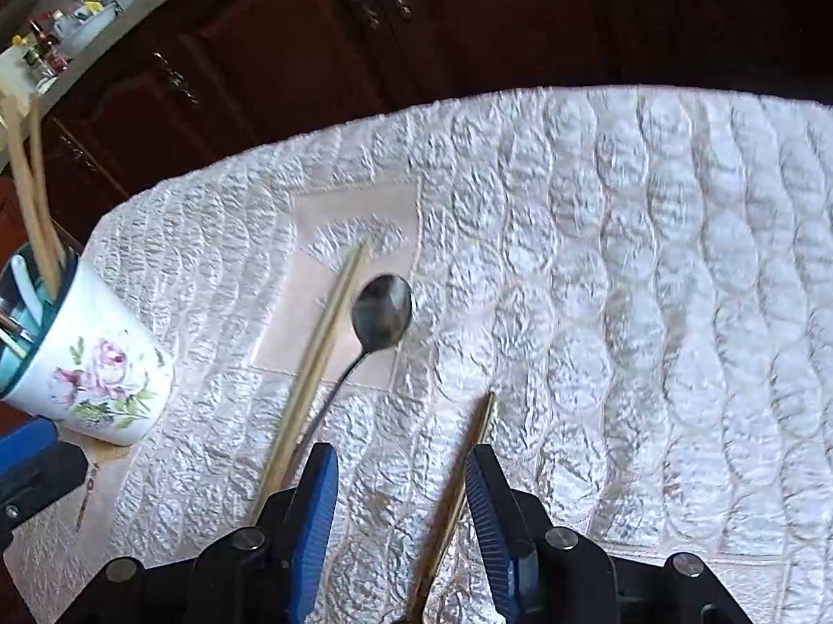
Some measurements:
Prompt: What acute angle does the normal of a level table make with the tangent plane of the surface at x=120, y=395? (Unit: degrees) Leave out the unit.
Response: 8

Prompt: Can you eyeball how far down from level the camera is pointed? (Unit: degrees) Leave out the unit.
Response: 51

